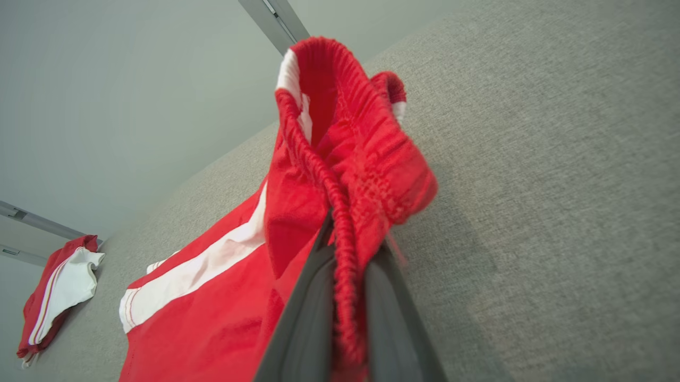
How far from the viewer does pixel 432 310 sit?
0.121 meters

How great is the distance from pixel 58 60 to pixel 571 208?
0.764m

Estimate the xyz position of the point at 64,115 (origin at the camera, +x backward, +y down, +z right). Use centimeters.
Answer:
(-53.3, -16.1, -59.2)

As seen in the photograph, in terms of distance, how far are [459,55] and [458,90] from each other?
0.042m

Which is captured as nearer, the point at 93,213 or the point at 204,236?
the point at 204,236

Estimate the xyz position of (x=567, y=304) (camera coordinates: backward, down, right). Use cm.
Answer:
(-9.9, 4.5, 8.9)

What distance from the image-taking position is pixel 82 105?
52.6cm

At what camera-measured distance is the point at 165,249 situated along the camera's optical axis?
0.287 m

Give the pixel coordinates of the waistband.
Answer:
(345, 159)

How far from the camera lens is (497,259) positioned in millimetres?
118

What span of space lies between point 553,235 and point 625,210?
2.9 centimetres

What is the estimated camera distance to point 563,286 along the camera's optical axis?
102 mm

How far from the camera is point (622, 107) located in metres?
0.124

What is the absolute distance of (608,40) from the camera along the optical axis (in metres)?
0.147

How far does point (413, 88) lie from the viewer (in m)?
0.213

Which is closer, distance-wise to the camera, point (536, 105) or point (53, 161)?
point (536, 105)

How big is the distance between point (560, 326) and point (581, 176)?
0.224ft

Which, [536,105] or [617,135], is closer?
[617,135]
